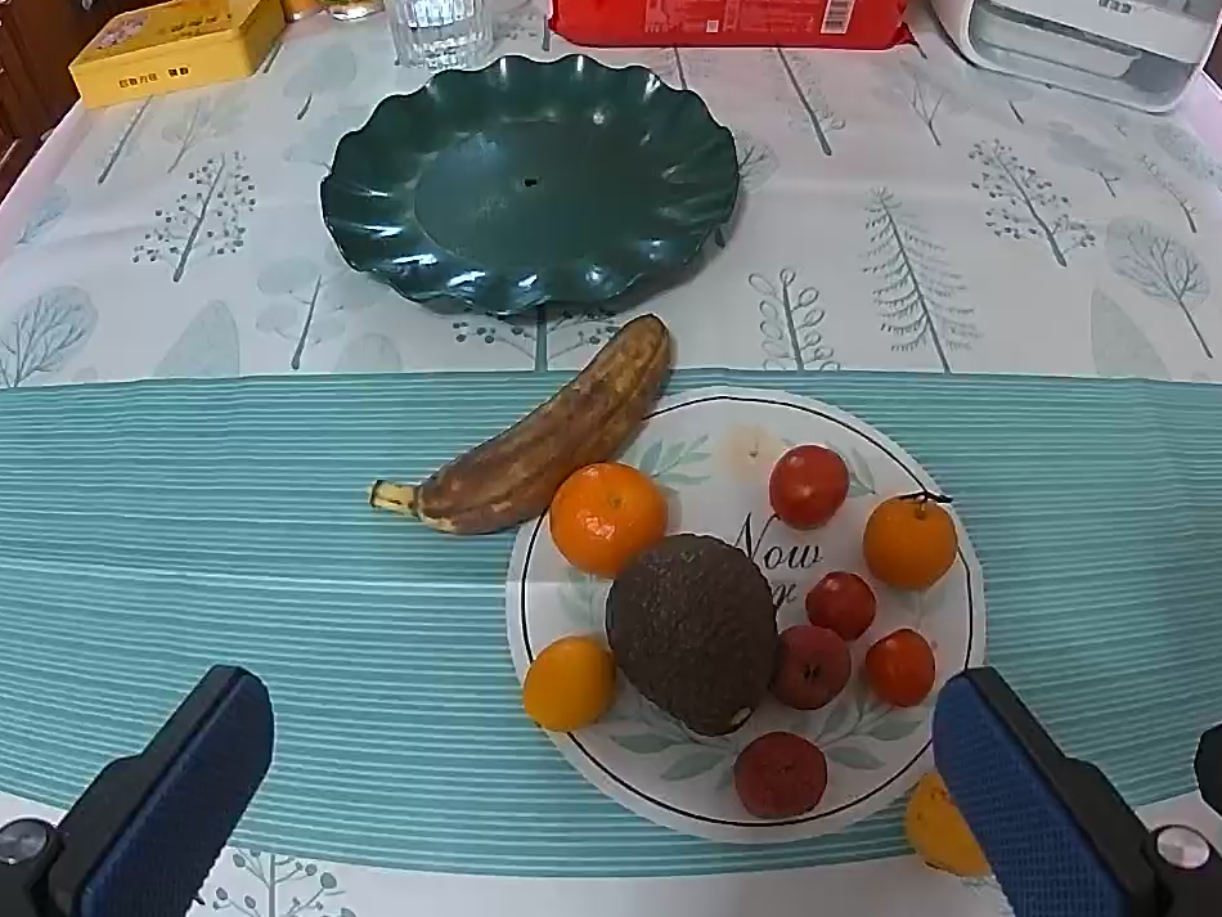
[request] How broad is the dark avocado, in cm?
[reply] 6.5
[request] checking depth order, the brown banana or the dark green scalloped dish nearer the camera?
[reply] brown banana
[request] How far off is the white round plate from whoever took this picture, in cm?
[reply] 35.8
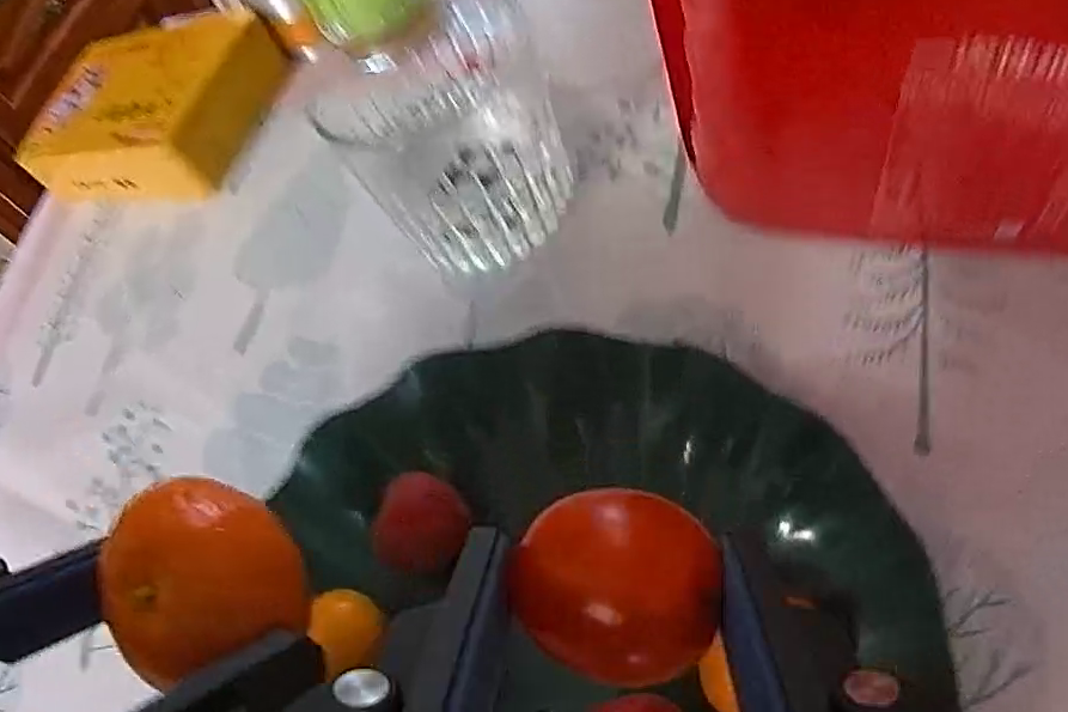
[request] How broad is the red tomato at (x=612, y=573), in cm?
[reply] 3.4
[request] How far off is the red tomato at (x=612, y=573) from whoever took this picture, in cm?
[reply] 10.6
